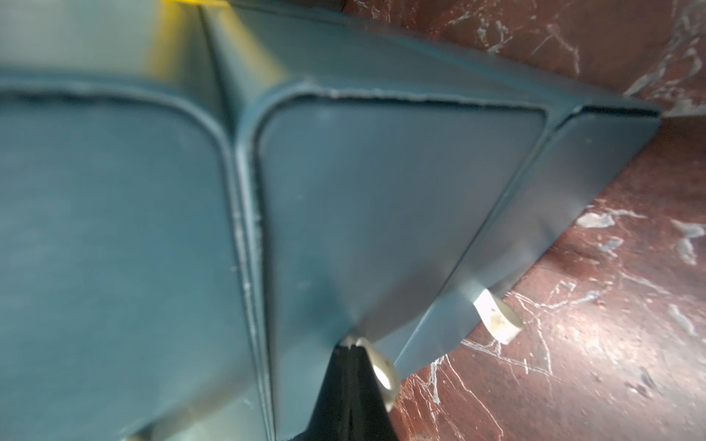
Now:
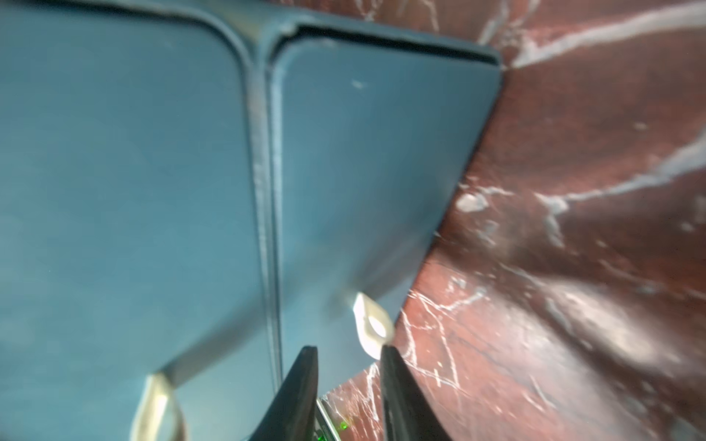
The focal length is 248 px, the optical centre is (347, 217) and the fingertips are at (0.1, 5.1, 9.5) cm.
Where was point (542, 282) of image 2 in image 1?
[667, 290]
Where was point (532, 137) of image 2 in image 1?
[675, 174]
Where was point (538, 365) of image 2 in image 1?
[651, 358]
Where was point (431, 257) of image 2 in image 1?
[538, 263]
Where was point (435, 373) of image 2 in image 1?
[524, 362]
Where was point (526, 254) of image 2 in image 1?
[652, 267]
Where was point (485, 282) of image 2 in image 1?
[599, 287]
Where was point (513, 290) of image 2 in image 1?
[632, 296]
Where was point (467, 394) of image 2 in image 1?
[562, 380]
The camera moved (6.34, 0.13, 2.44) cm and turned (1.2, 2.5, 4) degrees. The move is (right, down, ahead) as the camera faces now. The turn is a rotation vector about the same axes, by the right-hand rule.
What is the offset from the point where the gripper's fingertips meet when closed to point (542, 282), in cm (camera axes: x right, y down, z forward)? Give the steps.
Same point in image 1: (667, 290)
Lens distortion: small
With the camera's turn undone = (667, 290) rotated by (-1.2, -2.5, -4) degrees = (645, 271)
Disparity in x = 645 − 542 = 103 px
Pixels from centre = 645 − 347 = 298 px
Depth = (focal length × move right − pixels from centre × move ahead) / disparity = (248 × 6.34 − 298 × 2.44) / 103 = (1572.32 − 727.12) / 103 = 845.2 / 103 = 8.2 cm
Right of the camera ≈ 6.5 cm
Down from the camera ≈ 2.0 cm
Offset = (right, down, depth) − fingertips = (6.5, 2.0, 8.2) − (0.1, 5.1, 9.5) = (6.4, -3.1, -1.3) cm
Between the fingers? no
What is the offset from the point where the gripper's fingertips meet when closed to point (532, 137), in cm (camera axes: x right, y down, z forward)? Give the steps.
Same point in image 1: (675, 174)
Lens distortion: small
With the camera's turn undone = (675, 174) rotated by (-1.2, -2.5, -4) degrees = (642, 160)
Disparity in x = 642 − 532 = 110 px
Pixels from centre = 642 − 347 = 295 px
Depth = (focal length × move right − pixels from centre × move ahead) / disparity = (248 × 6.34 − 295 × 2.44) / 110 = (1572.32 − 719.8) / 110 = 852.52 / 110 = 7.8 cm
Right of the camera ≈ 5.9 cm
Down from the camera ≈ -2.3 cm
Offset = (right, down, depth) − fingertips = (5.9, -2.3, 7.8) − (0.1, 5.1, 9.5) = (5.8, -7.4, -1.7) cm
Between the fingers? no
